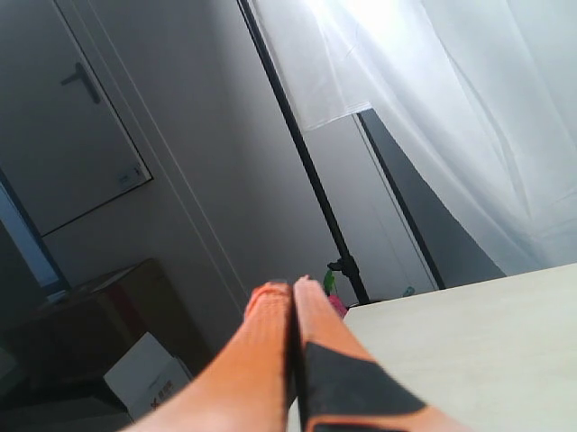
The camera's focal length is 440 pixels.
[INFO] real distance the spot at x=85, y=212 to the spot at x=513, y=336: 1462 mm
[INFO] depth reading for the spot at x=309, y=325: 91 mm
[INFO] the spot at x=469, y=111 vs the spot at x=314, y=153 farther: the spot at x=314, y=153
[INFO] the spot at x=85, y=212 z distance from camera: 1603 mm
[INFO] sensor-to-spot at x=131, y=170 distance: 1448 mm
